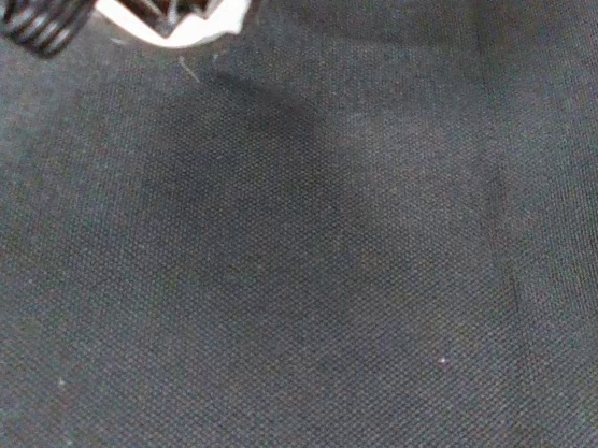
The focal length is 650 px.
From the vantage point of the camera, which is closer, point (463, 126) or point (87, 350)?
point (87, 350)

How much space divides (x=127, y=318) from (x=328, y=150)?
51 mm

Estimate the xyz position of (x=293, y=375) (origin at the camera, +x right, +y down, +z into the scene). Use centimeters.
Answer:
(-0.1, 2.6, 11.1)

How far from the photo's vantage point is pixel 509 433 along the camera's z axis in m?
0.110

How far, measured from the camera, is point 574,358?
0.385 feet

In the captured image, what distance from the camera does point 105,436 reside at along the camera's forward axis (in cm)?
10.5

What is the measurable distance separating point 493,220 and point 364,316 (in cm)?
3.4

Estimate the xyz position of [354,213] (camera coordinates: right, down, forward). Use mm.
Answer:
(11, -2, 127)

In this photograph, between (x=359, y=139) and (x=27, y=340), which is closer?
(x=27, y=340)

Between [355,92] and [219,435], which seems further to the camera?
[355,92]

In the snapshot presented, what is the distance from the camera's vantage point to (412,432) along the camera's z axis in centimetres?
10.9

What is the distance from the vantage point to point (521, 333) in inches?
4.66

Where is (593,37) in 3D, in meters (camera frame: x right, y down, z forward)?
(0.069, -0.044, 0.154)

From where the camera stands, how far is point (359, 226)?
0.125 m

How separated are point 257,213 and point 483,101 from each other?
5.6 cm

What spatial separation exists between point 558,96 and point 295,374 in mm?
86

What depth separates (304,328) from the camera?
11.5 cm

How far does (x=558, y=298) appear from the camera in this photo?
4.82 inches

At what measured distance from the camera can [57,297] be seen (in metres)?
0.115

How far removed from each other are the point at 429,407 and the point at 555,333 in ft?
0.093

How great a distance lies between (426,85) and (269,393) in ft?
0.245
